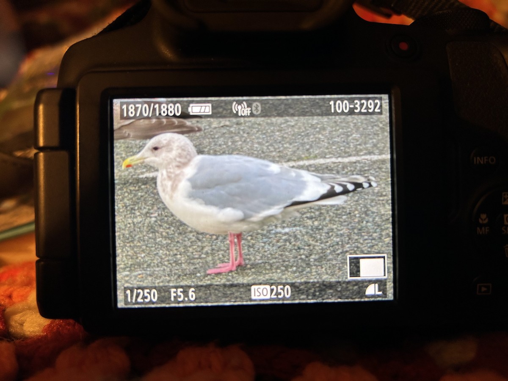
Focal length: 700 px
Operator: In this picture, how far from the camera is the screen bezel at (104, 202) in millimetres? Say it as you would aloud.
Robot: one hundred fifty-two millimetres
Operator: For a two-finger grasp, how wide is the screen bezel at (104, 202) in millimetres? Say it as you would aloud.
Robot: seventy-two millimetres
